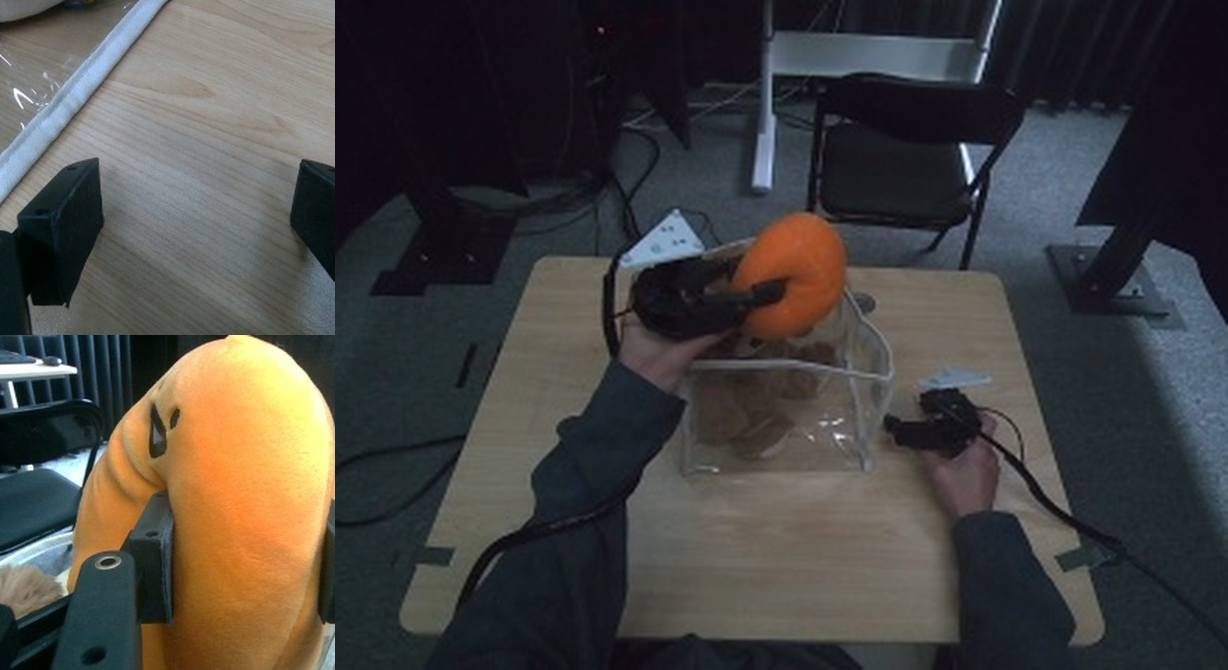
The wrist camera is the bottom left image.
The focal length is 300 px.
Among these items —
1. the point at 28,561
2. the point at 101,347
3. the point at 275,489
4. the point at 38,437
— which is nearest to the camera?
the point at 275,489

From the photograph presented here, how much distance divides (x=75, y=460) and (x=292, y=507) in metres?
2.359

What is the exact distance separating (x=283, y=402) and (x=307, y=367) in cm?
126.9

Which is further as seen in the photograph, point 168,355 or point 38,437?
point 168,355

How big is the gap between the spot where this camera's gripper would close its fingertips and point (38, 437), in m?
0.775

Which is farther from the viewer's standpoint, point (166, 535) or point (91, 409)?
point (91, 409)

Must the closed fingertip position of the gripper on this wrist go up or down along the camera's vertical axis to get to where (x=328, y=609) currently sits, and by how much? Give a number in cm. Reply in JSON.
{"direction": "down", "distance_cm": 2.2}

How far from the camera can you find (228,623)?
7.8cm

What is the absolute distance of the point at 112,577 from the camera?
0.069m

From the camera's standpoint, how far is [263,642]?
0.077 metres

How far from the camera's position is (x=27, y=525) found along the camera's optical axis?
3.006ft

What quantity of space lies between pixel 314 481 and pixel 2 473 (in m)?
2.240

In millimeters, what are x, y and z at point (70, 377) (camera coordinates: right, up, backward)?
(-624, 819, -2090)

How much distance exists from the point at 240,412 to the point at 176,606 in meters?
0.056

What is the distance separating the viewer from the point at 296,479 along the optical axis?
0.073 meters

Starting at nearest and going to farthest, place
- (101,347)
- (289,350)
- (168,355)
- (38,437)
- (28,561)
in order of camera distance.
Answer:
(28,561)
(38,437)
(289,350)
(168,355)
(101,347)

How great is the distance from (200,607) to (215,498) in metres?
0.030

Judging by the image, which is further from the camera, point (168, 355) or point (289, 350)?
point (168, 355)

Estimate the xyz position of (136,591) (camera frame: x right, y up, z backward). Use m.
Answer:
(-0.006, -0.019, -0.066)

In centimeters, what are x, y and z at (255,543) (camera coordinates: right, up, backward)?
(2.2, -1.1, -7.5)

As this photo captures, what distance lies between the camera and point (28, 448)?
2.600 ft

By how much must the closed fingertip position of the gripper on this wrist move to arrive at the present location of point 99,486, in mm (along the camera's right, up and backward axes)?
(-53, 14, -18)

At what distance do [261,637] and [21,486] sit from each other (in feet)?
3.766

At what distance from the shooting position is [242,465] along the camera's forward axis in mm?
76

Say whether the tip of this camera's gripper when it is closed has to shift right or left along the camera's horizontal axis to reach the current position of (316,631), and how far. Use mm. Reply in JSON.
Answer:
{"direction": "right", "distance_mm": 17}

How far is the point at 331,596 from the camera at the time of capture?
0.249 feet

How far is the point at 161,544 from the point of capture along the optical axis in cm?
7.7
